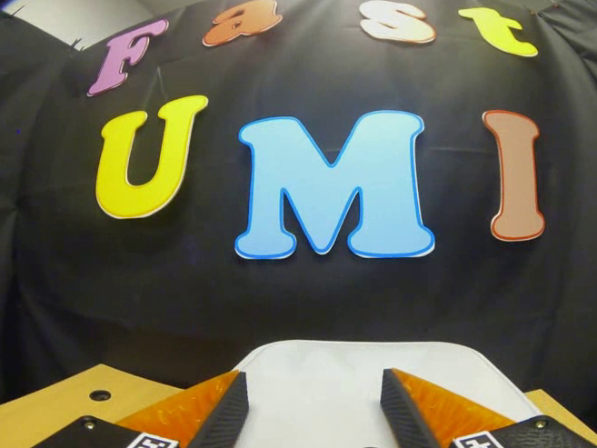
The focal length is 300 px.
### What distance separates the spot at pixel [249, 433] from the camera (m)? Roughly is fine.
0.10 m

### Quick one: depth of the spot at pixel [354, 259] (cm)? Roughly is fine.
47 cm

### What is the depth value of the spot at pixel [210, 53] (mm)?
600 mm

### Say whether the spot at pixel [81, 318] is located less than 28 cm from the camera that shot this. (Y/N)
N

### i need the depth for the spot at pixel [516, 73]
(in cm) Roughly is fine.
45 cm

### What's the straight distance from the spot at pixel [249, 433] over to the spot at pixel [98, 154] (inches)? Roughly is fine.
31 in

